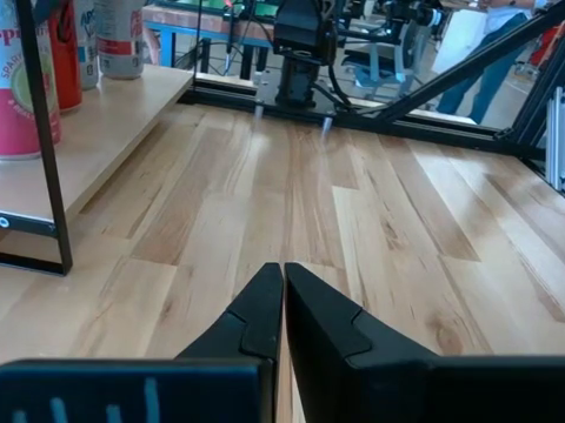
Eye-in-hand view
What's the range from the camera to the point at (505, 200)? I'd estimate 49.3 centimeters.
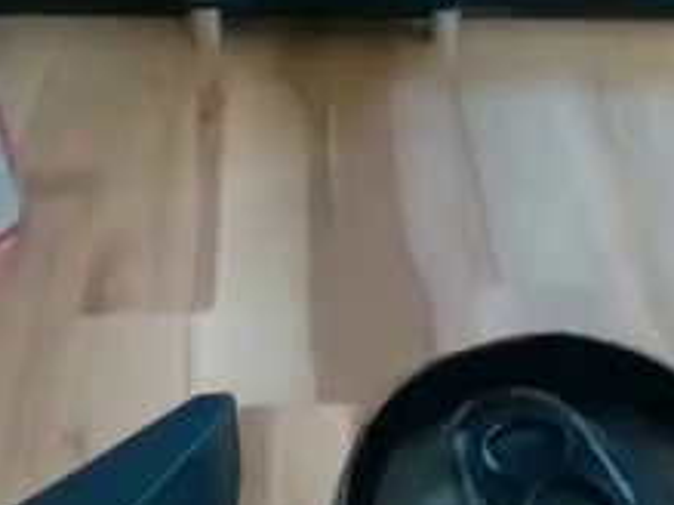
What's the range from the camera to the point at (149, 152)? I'd estimate 40.1 centimeters.
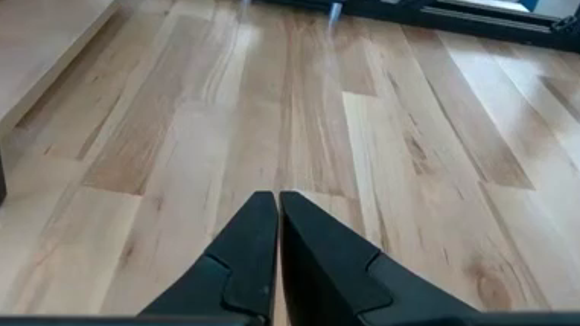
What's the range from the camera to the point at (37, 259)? I'd estimate 22.9 centimeters.
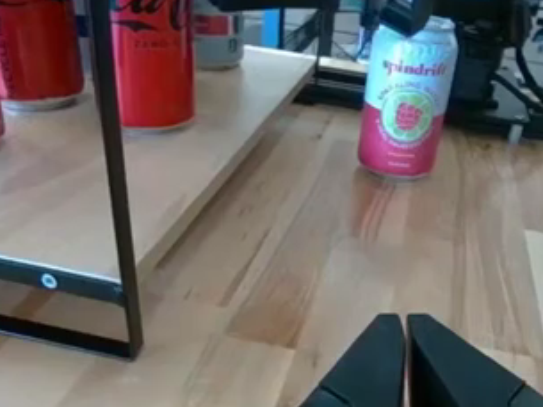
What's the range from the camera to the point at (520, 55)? I'd estimate 55.5 centimeters.
